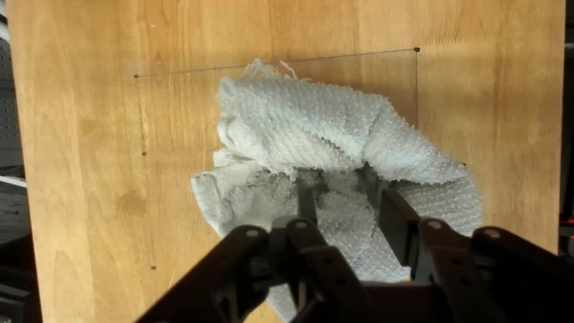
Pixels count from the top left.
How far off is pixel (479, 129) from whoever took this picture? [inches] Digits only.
13.5
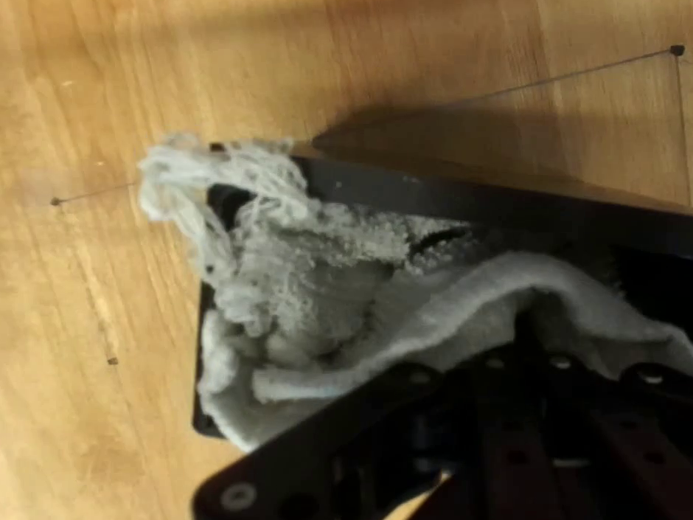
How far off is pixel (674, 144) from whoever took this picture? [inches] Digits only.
9.5
